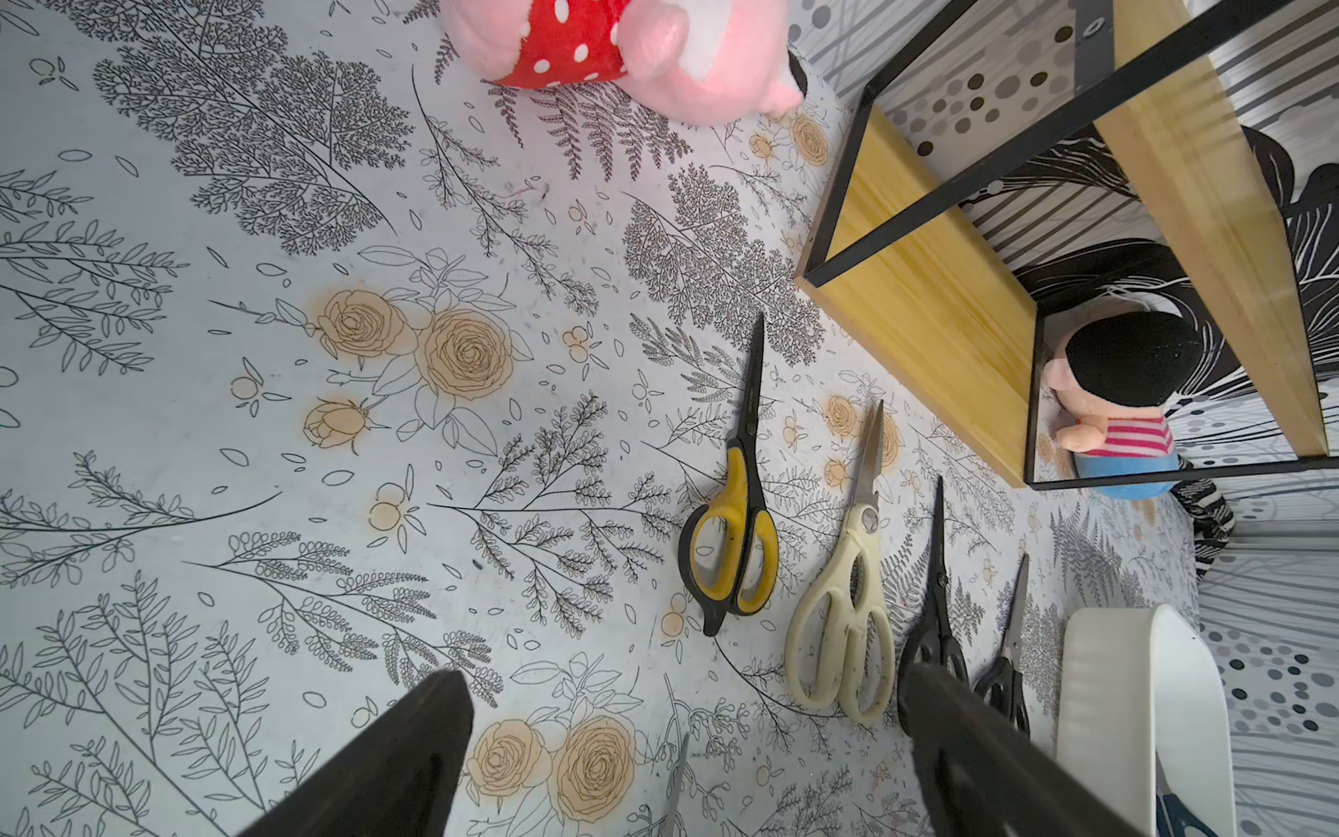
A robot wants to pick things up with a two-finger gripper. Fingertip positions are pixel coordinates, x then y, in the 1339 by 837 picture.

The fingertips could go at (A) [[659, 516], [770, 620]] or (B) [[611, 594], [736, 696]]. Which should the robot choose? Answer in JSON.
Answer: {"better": "A", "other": "misses"}

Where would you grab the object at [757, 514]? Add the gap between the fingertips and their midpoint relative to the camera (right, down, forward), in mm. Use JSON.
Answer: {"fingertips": [[656, 565], [782, 538]], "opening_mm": 84, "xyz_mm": [26, 66, 255]}

